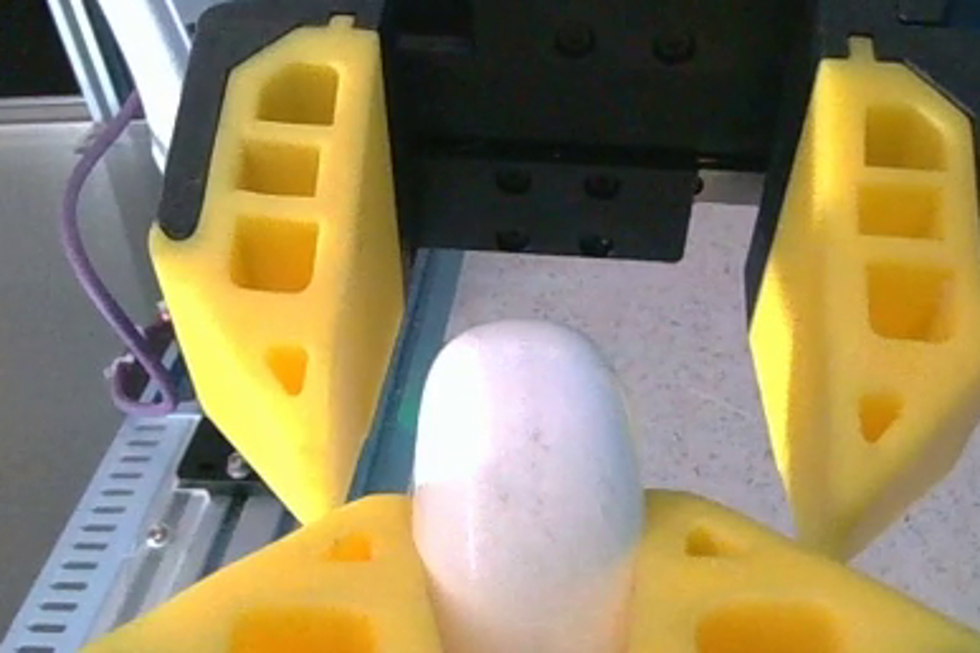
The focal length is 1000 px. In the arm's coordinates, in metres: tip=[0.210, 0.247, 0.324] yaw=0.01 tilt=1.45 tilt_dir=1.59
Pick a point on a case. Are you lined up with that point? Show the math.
Case: pixel (520, 482)
Where the gripper would land if lowered straight down: (537, 555)
Offset right in the image ≈ 0.000 m
Offset up in the image ≈ -0.006 m, ignoring height (the point only appears above the landing spot because of the viewpoint)
Image right, in the arm's axes = (cos(yaw), sin(yaw)) = (cos(0.01), sin(0.01)) = (1.000, 0.010)
Image up, in the arm's axes = (-sin(yaw), cos(yaw)) = (-0.010, 1.000)
Move = offset right * image right + offset up * image up = 0.000 * (1.000, 0.010) + (-0.006) * (-0.010, 1.000) = (0.000, -0.006) m
New position = tip + move = (0.210, 0.247) + (0.000, -0.006) = (0.210, 0.241) m
Length of the move = sqrt(0.000^2 + (-0.006)^2) = 0.006 m
Lined up (within 0.02 m)? 0.006 < 0.02, so yes
